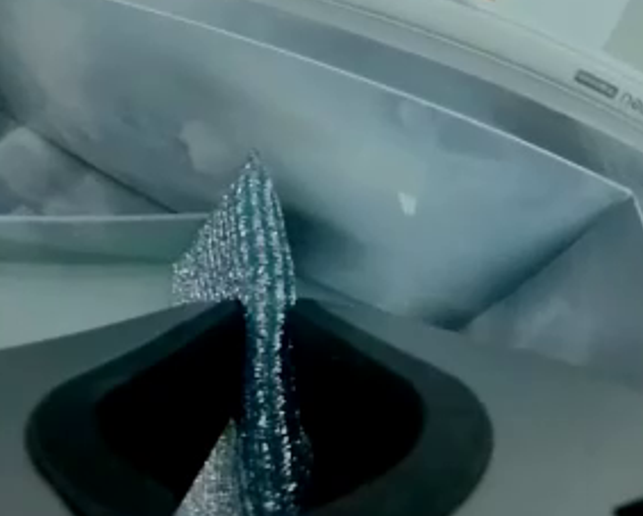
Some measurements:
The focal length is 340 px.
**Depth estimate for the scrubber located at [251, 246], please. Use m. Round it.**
approx. 0.12 metres

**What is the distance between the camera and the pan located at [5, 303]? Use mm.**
approx. 145 millimetres

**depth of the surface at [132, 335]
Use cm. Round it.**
approx. 8 centimetres

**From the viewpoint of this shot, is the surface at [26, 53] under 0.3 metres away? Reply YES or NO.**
YES

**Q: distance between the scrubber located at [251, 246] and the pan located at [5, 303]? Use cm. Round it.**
approx. 15 centimetres

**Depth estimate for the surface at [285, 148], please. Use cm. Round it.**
approx. 13 centimetres

